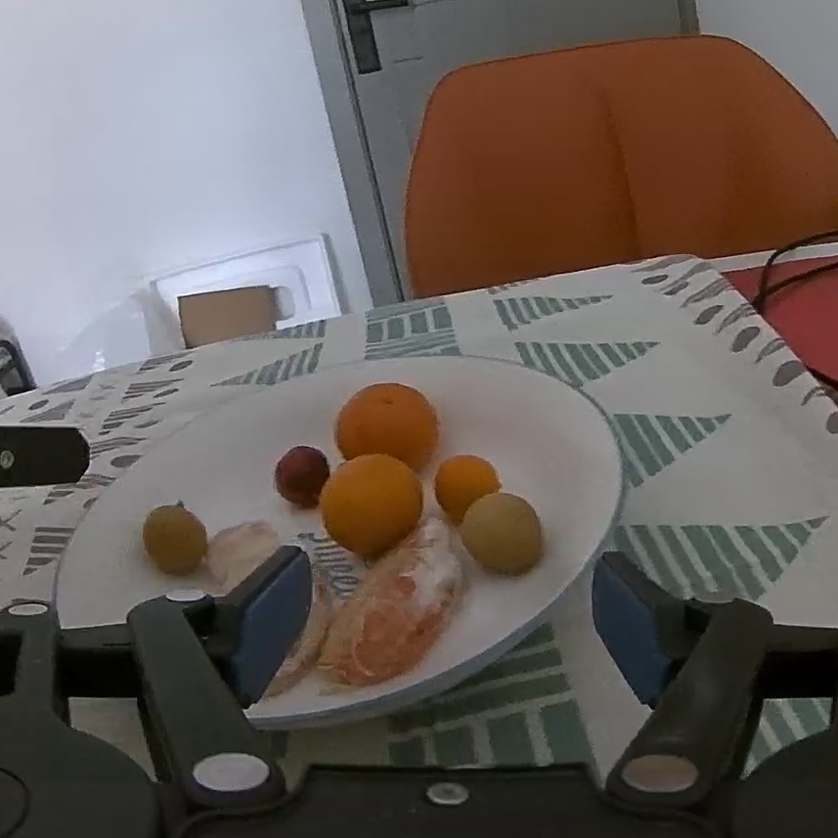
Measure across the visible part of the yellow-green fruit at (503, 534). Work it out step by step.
True size ~ 2.5 cm
Edge pixels: (475, 558), (533, 510)
Size in pixels = sqrt((533 - 475)**2 + (558 - 510)**2) = 75 px
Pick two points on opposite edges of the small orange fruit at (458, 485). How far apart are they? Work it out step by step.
True size ~ 2.4 cm
Edge pixels: (438, 503), (487, 461)
Size in pixels = sqrt((487 - 438)**2 + (503 - 461)**2) = 65 px
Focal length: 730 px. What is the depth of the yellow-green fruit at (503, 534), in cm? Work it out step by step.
Distance from the camera = focal length * true size / size in pixels = 730 * 2.5 / 75 = 24.3 cm
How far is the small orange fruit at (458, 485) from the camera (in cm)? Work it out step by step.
Distance from the camera = focal length * true size / size in pixels = 730 * 2.4 / 65 = 27.0 cm
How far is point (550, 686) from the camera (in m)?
0.20
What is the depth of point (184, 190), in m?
1.65
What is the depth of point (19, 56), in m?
1.47
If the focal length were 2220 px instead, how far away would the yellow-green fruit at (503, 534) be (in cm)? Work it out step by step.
Distance from the camera = focal length * true size / size in pixels = 2220 * 2.5 / 75 = 74.0 cm
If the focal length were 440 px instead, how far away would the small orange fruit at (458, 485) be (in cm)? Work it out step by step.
Distance from the camera = focal length * true size / size in pixels = 440 * 2.4 / 65 = 16.2 cm
